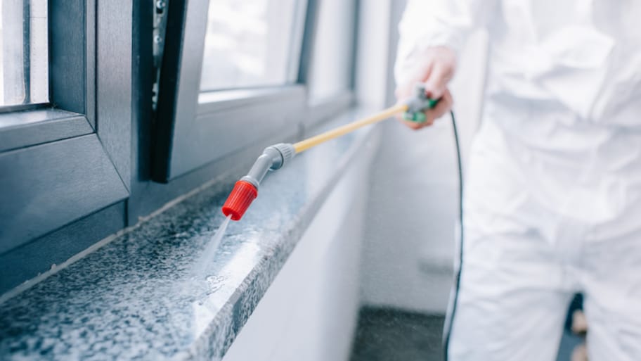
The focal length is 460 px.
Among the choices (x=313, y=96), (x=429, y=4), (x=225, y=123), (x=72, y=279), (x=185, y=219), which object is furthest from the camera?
(x=313, y=96)

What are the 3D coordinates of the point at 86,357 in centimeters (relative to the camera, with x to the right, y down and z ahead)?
(-15, 11, 29)

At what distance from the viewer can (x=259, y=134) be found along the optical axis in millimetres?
871

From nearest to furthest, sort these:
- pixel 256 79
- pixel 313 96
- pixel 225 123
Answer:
1. pixel 225 123
2. pixel 256 79
3. pixel 313 96

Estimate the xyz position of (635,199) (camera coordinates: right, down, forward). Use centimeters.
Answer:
(54, 3, 80)

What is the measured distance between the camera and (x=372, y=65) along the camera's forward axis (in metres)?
2.17

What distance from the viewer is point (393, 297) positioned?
6.70ft

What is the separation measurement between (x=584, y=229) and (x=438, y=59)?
389mm

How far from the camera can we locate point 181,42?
509mm

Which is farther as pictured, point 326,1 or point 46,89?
point 326,1

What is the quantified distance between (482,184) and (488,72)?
0.24m

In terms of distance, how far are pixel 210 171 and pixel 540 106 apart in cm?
59

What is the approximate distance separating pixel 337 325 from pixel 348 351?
13.8 inches

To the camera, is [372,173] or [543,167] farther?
[372,173]

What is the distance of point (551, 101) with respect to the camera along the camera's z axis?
0.80 metres

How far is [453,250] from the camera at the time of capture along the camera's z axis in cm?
212

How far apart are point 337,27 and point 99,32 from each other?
1.77 meters

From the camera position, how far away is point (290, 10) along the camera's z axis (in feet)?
4.45

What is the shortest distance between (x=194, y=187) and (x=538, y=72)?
59 cm

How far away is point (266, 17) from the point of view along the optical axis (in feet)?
4.05

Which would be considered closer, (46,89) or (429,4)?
(46,89)

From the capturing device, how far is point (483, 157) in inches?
37.7

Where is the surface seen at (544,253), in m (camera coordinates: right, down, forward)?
(0.43, 0.14, 0.89)
